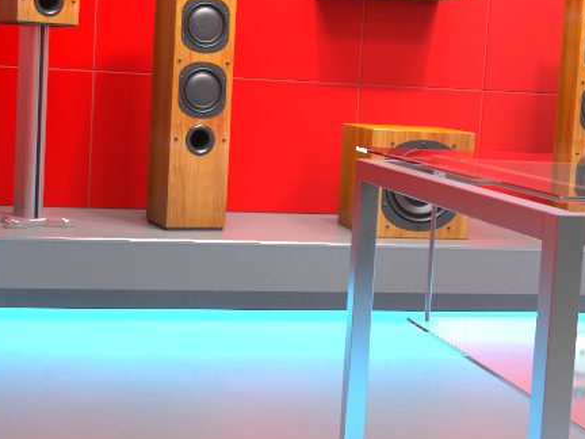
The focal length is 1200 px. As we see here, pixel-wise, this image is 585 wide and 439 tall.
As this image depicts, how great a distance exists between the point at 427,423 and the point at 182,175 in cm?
142

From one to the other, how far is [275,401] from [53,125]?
182 cm

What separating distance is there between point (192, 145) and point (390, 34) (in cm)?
95

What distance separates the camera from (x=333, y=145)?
4551mm

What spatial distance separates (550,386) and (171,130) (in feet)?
9.68

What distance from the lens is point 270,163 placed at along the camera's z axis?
14.8 ft

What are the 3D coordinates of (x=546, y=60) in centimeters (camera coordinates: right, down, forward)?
(99, -62, 471)

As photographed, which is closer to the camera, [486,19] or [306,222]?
[306,222]

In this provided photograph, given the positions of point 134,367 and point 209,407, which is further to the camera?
point 134,367

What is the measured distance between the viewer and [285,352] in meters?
3.36

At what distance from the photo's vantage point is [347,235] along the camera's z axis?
402cm

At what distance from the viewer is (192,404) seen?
280 centimetres

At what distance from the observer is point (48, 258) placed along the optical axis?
3.57 metres

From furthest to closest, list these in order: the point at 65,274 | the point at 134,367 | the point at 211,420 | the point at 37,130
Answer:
the point at 37,130 > the point at 65,274 > the point at 134,367 > the point at 211,420

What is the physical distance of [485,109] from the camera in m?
4.67

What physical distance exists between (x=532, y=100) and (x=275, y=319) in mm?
1555

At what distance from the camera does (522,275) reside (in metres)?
3.94

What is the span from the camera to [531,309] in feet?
13.7

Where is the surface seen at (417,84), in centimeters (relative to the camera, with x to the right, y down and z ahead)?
(48, -52, 460)

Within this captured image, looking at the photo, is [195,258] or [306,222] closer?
[195,258]

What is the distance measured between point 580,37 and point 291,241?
51.1 inches

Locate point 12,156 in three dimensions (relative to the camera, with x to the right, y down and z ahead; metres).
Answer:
(-1.00, -0.23, 4.27)

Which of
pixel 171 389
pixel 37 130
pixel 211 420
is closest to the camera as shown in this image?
pixel 211 420
